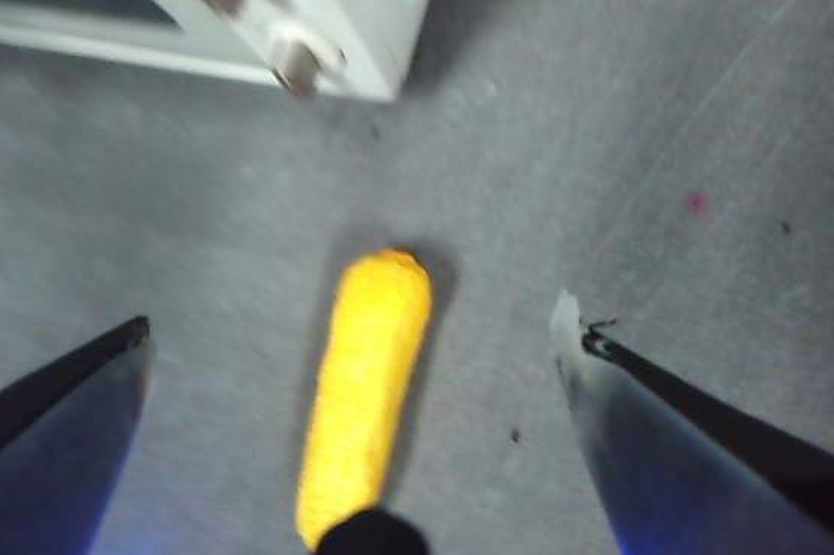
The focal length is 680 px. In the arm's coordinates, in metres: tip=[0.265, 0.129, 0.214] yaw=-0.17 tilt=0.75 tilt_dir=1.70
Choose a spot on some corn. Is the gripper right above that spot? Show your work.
Corn: at (381, 314)
Where the gripper would land: (468, 400)
Offset right in the image ≈ -0.032 m
Offset up in the image ≈ 0.034 m
Image right, in the arm's axes = (cos(yaw), sin(yaw)) = (cos(-0.17), sin(-0.17)) = (0.986, -0.169)
Image up, in the arm's axes = (-sin(yaw), cos(yaw)) = (0.169, 0.986)
Move = offset right × image right + offset up × image up = -0.032 × (0.986, -0.169) + 0.034 × (0.169, 0.986) = (-0.026, 0.039) m
New position = tip + move = (0.265, 0.129) + (-0.026, 0.039) = (0.239, 0.168) m
Distance to move = √((-0.026)² + 0.039²) = 0.047 m
Lined up (within 0.02 m)? 0.047 ≥ 0.02, so no
